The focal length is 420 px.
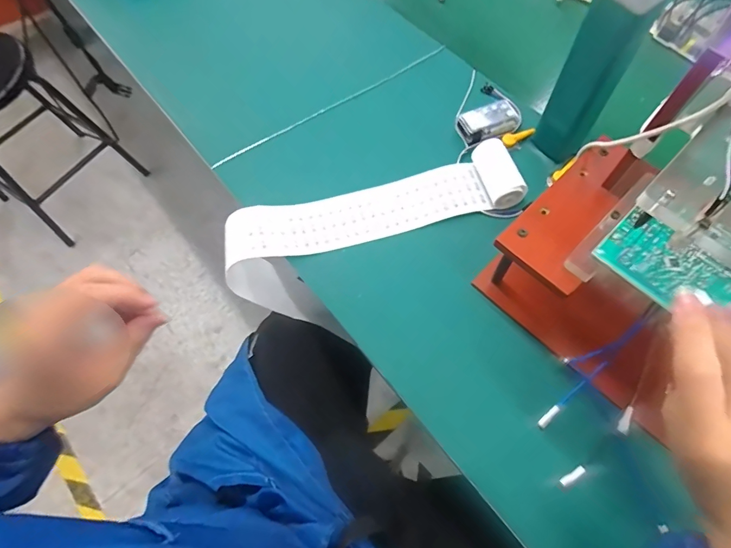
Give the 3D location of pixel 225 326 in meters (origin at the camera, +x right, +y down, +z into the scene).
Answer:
(-0.408, 0.154, 1.229)

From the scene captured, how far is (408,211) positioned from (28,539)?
1.313 feet

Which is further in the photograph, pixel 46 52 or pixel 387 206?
pixel 46 52

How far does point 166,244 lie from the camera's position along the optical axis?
1346mm

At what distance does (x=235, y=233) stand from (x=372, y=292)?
0.514 ft

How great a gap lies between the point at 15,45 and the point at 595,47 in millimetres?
1304

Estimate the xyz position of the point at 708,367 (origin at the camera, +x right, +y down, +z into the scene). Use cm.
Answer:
(17.9, 4.9, 21.3)

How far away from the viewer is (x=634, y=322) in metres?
0.36

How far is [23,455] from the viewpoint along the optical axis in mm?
303

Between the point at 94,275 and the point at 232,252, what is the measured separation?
0.14m

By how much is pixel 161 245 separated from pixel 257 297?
101.0 centimetres

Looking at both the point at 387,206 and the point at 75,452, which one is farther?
the point at 75,452

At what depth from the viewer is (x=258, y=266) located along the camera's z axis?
50.1 cm

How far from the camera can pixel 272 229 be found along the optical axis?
0.44 m

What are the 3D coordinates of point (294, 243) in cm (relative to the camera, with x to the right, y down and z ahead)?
(-7.4, -3.2, 44.1)

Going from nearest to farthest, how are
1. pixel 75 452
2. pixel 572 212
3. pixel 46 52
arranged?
pixel 572 212, pixel 75 452, pixel 46 52

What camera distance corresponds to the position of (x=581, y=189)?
13.94 inches

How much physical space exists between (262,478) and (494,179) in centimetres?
39.6

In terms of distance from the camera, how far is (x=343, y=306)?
18.30 inches

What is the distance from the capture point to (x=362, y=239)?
17.84 inches

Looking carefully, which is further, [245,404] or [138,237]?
[138,237]

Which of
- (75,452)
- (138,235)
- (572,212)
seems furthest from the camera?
(138,235)

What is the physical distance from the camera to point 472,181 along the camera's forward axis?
467 millimetres
